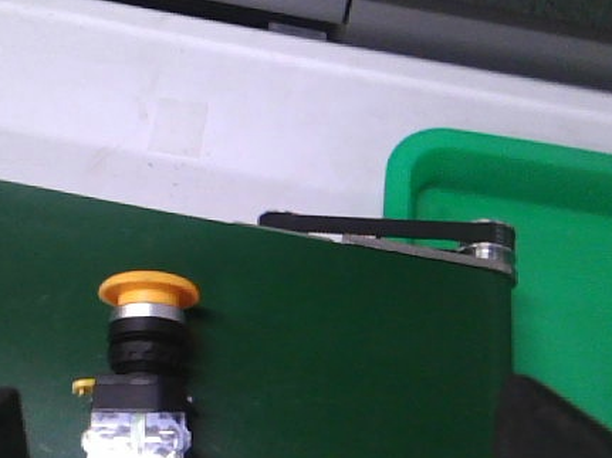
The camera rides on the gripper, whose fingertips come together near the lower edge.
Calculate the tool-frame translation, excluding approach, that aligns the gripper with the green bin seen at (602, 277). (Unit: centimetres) Right by 19 cm; down by 8 cm.
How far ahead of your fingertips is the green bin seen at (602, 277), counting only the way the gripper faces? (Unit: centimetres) Approximately 26 cm.
